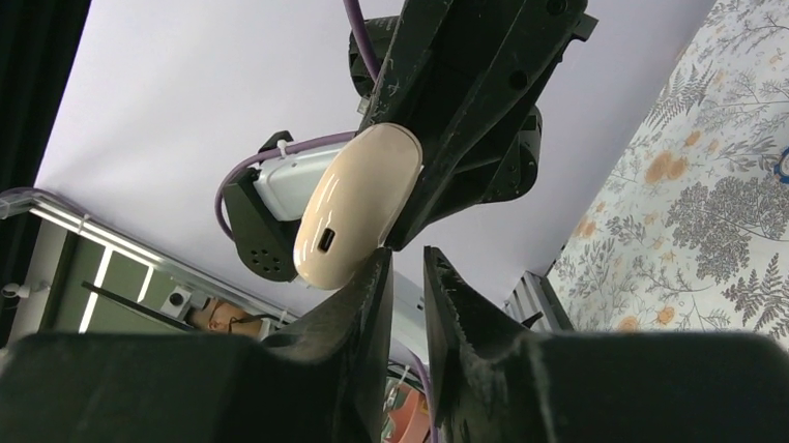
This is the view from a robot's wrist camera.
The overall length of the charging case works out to six centimetres.
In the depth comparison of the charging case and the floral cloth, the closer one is the charging case.
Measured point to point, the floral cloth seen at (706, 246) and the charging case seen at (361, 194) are forty-one centimetres apart.
